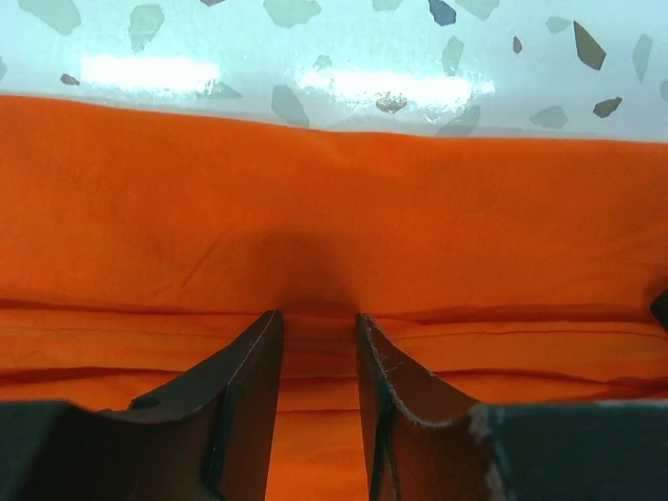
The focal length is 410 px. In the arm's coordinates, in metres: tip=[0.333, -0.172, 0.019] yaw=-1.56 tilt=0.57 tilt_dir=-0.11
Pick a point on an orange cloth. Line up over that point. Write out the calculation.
Orange cloth: at (508, 258)
Going straight down, the gripper lands at: (317, 315)
Offset right in the image: about 0.071 m
Offset up in the image: about 0.022 m
Image right, in the arm's axes = (cos(yaw), sin(yaw)) = (cos(-1.56), sin(-1.56)) = (0.011, -1.000)
Image up, in the arm's axes = (-sin(yaw), cos(yaw)) = (1.000, 0.011)
Move = offset right * image right + offset up * image up = 0.071 * (0.011, -1.000) + 0.022 * (1.000, 0.011) = (0.023, -0.071) m
New position = tip + move = (0.333, -0.172) + (0.023, -0.071) = (0.356, -0.243) m
Length of the move = sqrt(0.023^2 + (-0.071)^2) = 0.075 m
Already lined up (within 0.02 m)? 0.075 >= 0.02, so no
